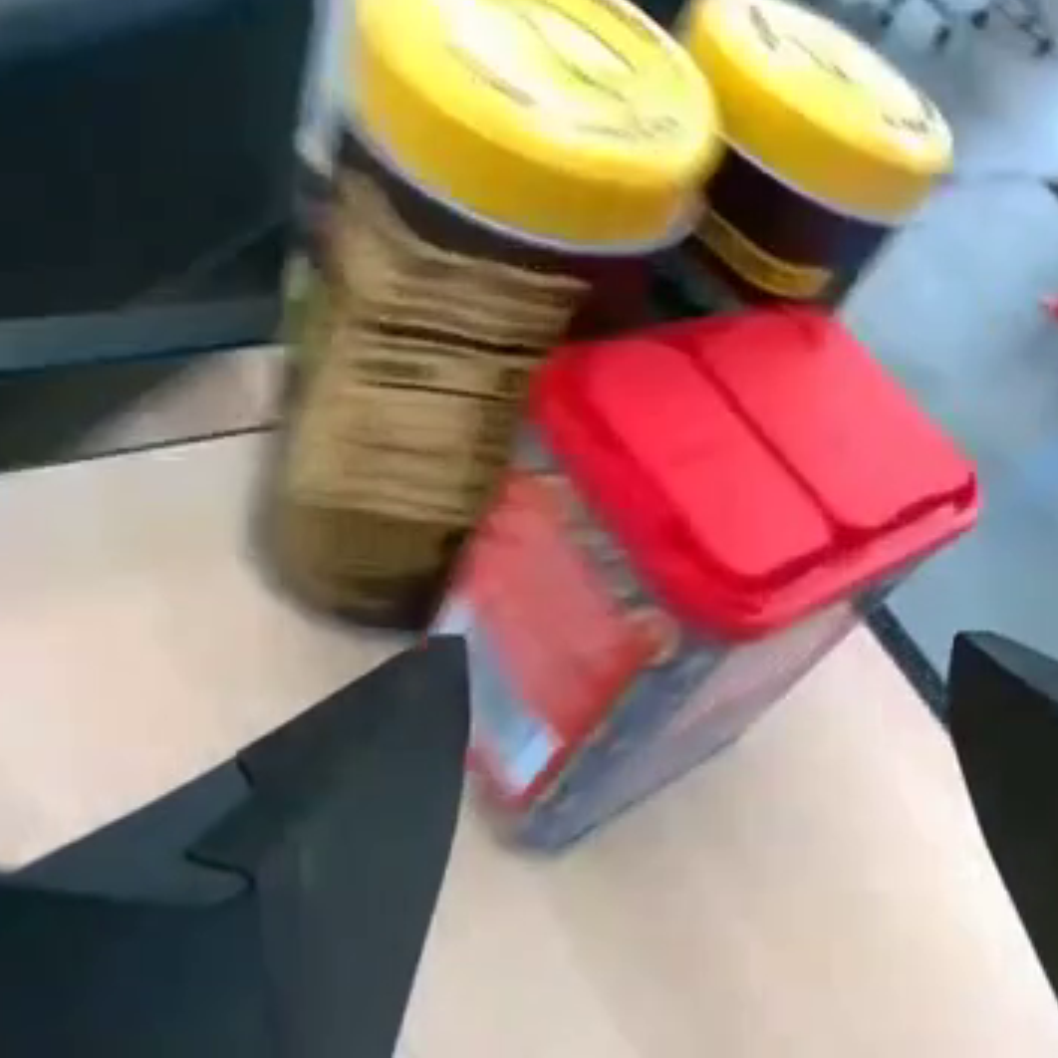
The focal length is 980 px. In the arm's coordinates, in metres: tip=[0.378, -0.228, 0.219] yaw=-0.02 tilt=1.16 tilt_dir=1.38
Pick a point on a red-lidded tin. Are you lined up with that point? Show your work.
Red-lidded tin: at (694, 566)
Spot straight below the gripper: (510, 926)
Error right in the image ≈ -0.002 m
Error up in the image ≈ 0.015 m
Image right, in the arm's axes = (cos(yaw), sin(yaw)) = (cos(-0.02), sin(-0.02)) = (1.000, -0.020)
Image up, in the arm's axes = (-sin(yaw), cos(yaw)) = (0.020, 1.000)
Move = error right * image right + error up * image up = -0.002 * (1.000, -0.020) + 0.015 * (0.020, 1.000) = (-0.002, 0.015) m
Goal = tip + move = (0.378, -0.228) + (-0.002, 0.015) = (0.376, -0.213) m
Length of the move = sqrt((-0.002)^2 + 0.015^2) = 0.015 m
Lined up (within 0.02 m)? 0.015 < 0.02, so yes
